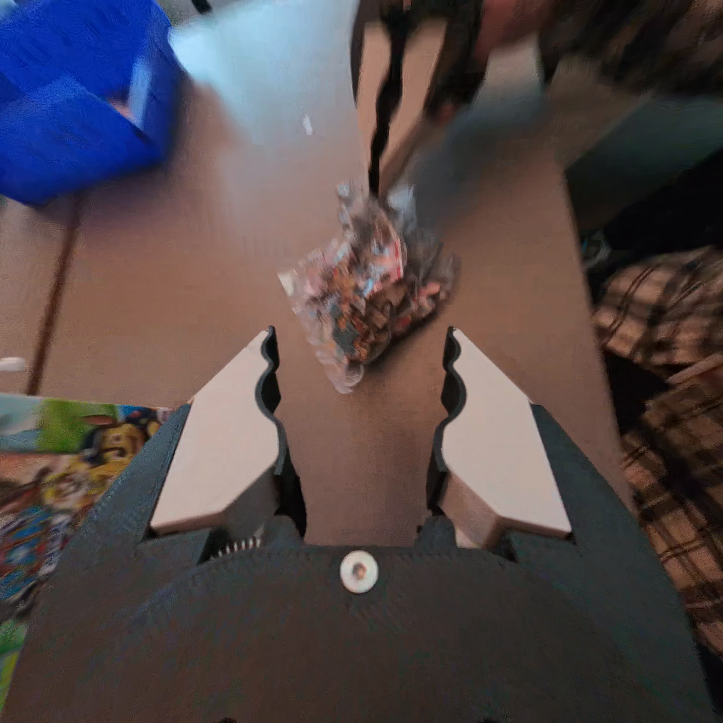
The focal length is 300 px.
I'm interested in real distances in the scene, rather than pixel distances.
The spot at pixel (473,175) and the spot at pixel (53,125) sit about 462 millimeters from each other.
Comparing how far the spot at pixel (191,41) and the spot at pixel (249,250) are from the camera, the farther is the spot at pixel (191,41).
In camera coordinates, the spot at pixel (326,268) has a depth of 259 millimeters.
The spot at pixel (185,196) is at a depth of 373 millimeters.
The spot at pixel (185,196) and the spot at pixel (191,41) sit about 282 millimeters from each other.
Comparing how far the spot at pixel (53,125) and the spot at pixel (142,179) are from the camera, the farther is the spot at pixel (142,179).
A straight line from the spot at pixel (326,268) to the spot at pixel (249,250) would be 120 millimeters long.
